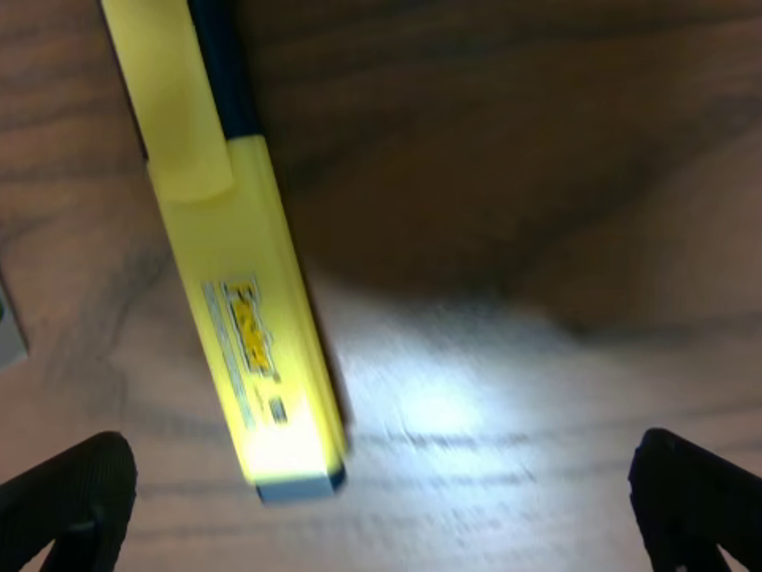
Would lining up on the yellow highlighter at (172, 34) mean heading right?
no
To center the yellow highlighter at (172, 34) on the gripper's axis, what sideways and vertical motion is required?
left by 3.9 centimetres; up by 7.4 centimetres
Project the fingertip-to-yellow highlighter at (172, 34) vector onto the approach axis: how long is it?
3.6 centimetres
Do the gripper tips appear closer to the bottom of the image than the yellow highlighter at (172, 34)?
yes
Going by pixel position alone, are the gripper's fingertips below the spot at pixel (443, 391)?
yes
